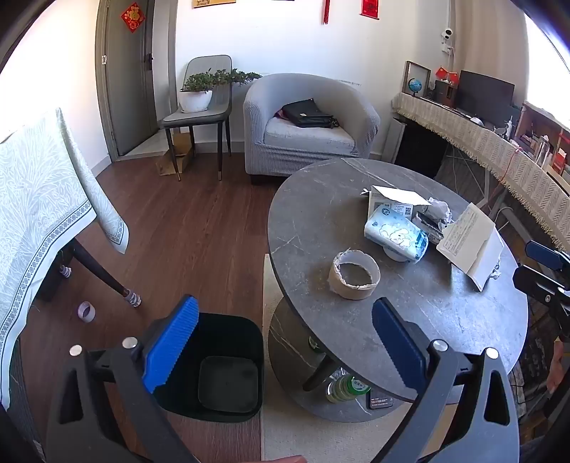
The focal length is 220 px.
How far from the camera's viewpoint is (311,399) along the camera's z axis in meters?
0.411

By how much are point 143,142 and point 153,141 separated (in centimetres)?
19.3

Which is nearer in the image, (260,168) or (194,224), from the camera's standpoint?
(194,224)

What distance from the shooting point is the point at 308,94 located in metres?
1.277

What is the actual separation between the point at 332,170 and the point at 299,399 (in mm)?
513

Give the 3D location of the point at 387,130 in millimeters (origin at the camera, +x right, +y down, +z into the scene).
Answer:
(868, -878, 1521)

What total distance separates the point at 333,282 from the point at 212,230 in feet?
2.937

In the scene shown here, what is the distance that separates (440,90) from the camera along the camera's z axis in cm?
109.6

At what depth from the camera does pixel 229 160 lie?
1.561 meters

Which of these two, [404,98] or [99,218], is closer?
[99,218]

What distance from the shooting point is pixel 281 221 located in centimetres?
26.9

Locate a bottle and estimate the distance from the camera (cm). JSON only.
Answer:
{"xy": [344, 388], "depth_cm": 32.4}

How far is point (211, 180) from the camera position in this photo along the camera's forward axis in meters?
1.341

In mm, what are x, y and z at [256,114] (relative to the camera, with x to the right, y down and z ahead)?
(-128, -582, 932)

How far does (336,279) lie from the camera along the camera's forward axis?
19.2 centimetres

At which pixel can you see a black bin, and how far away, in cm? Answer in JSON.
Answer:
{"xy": [228, 370], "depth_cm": 55.0}

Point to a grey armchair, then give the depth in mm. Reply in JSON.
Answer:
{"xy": [310, 125], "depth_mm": 1133}

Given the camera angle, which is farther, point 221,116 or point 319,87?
point 319,87

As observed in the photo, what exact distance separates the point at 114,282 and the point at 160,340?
0.724 metres

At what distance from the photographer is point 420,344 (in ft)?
0.206
